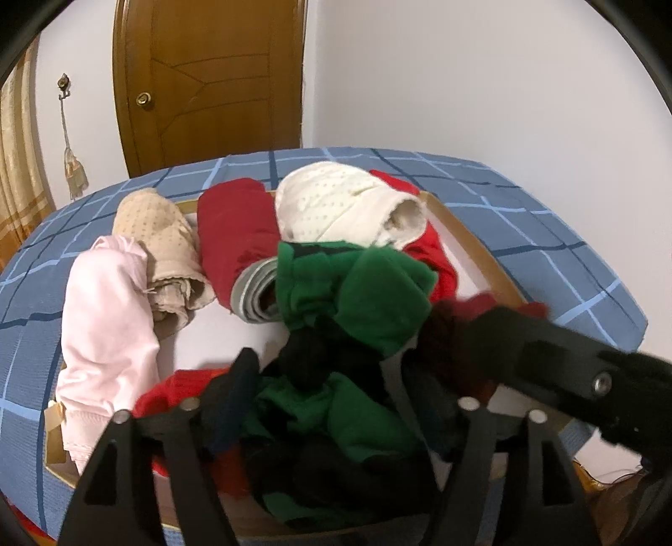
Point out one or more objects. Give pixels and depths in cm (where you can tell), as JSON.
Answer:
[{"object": "shallow wooden drawer", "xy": [475, 240], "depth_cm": 20.5}, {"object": "blue checked bedspread", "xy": [525, 219], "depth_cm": 33.0}, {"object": "dark red roll", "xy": [235, 235], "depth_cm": 16.5}, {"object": "white dotted roll", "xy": [336, 206], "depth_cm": 12.6}, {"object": "beige roll", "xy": [164, 240], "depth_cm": 14.8}, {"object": "pink roll", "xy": [105, 311]}]

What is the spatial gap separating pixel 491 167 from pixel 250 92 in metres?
1.10

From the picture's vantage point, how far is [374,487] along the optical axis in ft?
0.21

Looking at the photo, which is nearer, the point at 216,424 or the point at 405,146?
the point at 216,424

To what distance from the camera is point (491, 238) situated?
26.7cm

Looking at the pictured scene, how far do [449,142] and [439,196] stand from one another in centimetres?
47.0

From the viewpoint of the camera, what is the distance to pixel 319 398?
0.298 feet

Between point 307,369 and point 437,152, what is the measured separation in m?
0.84

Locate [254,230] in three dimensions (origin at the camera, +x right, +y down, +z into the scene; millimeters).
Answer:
(-51, -40, 170)

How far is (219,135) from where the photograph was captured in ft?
3.37

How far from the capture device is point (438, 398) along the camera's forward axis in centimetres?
7.2

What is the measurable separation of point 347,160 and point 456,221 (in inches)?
10.93

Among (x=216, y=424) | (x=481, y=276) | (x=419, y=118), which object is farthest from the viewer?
(x=419, y=118)

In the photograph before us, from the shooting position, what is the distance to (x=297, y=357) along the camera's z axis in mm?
98

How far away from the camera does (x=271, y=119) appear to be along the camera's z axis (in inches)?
42.67

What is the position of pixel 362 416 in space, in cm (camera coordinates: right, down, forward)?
(1.2, 4.7, 8.5)

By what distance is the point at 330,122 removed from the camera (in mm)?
1180

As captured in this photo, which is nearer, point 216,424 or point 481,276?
point 216,424
